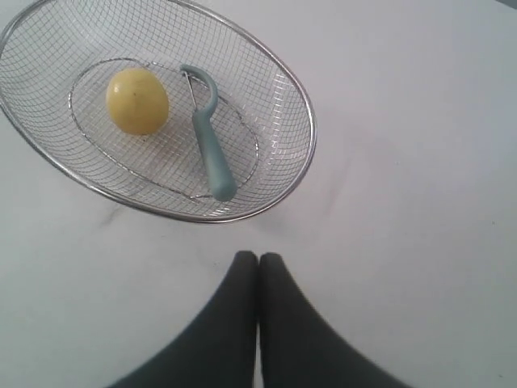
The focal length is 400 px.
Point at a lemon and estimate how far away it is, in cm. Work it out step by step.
Position in the image: (137, 100)
Edges: (137, 68), (137, 134)
Span in pixels = 134 − 68 = 66 px
Actual span ≈ 6.2 cm
Distance = focal length × actual span / span in pixels = 400 × 6.2 / 66 = 37.6 cm
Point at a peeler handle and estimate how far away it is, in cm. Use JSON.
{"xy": [221, 182], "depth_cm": 36.5}
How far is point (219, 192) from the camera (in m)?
0.366
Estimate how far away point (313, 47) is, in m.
0.496
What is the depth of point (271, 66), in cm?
40.6
